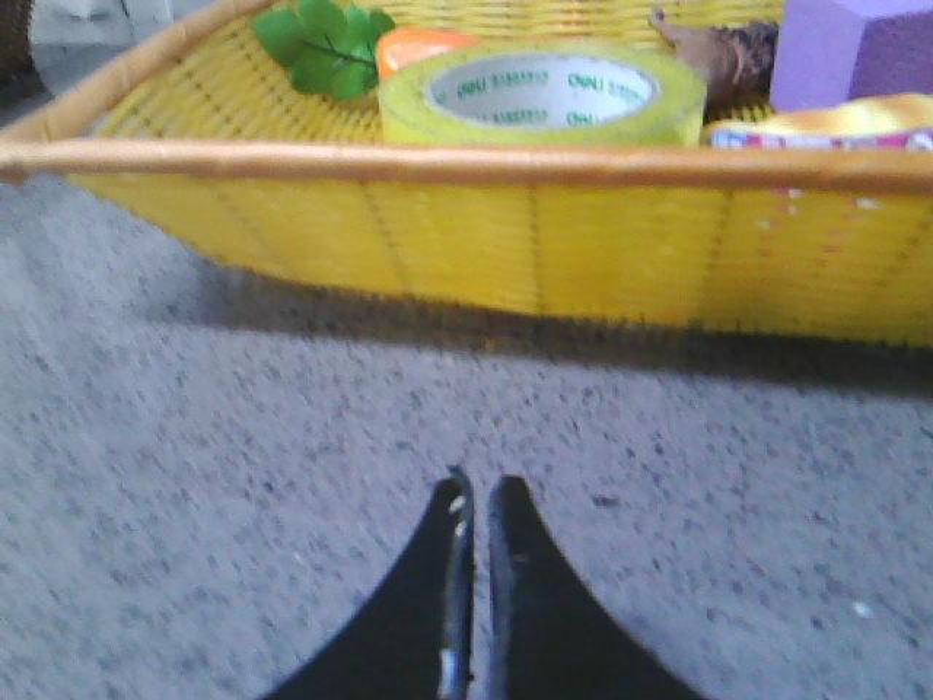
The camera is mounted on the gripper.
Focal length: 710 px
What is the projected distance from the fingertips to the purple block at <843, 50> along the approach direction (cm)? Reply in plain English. Projected onto the approach axis, the distance from the fingertips to the purple block at <843, 50> comes to 20.3cm.
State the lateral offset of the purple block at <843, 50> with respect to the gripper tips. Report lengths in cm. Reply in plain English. Measured sideways from the fingers, the position of the purple block at <843, 50> is 14.8cm right.
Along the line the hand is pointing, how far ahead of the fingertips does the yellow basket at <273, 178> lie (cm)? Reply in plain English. The remaining forward travel before the fingers are even with the yellow basket at <273, 178> is 9.4cm.
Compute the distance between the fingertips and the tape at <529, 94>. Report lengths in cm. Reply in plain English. The tape at <529, 94> is located 22.1cm from the end effector's fingertips.
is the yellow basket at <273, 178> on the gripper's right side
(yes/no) no
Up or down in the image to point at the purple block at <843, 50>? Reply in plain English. For the jaws to point directly at the purple block at <843, 50>, the camera frame direction is up.
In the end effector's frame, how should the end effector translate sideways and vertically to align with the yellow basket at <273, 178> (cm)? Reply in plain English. In the end effector's frame, pointing the fingers straight at the yellow basket at <273, 178> calls for a shift of 5.2cm left and 4.3cm up.
